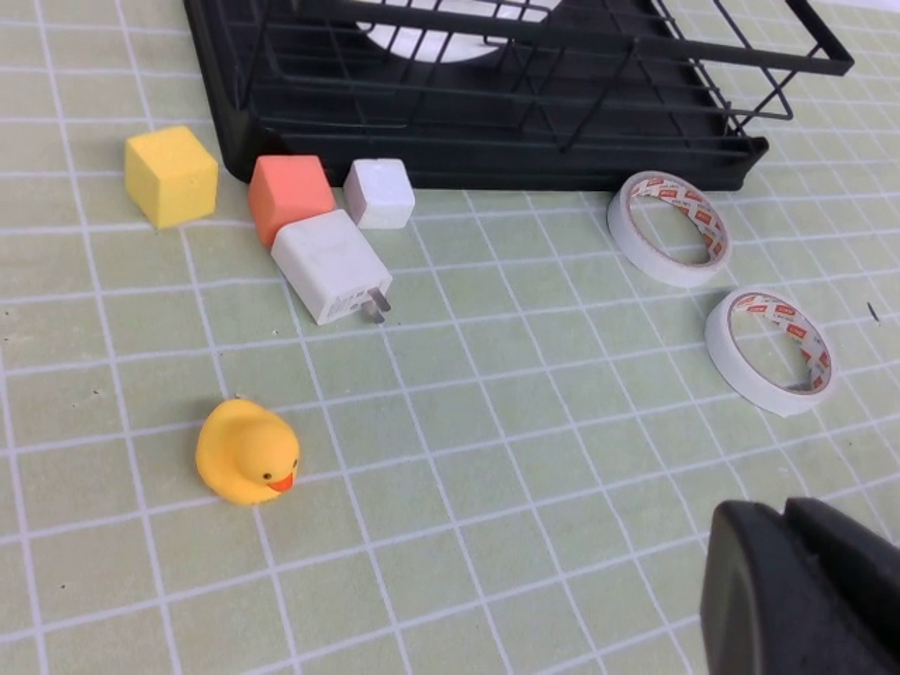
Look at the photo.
From the point of view of a person staring straight into this camera, is the yellow duck at x=248, y=449 toward their right or left?
A. left
B. right
B
After mirroring the image left-to-right, which would appear higher, the yellow duck at x=248, y=449 or the orange block at x=288, y=183?
A. the yellow duck
B. the orange block
B
Which has less clearance from the photo's top edge, the yellow duck at x=248, y=449 or the orange block at x=288, y=183?
A. the orange block
B. the yellow duck
A
If I poke the yellow duck at x=248, y=449 on its right side, will it slide toward the centre of the photo?
A. no
B. yes
A
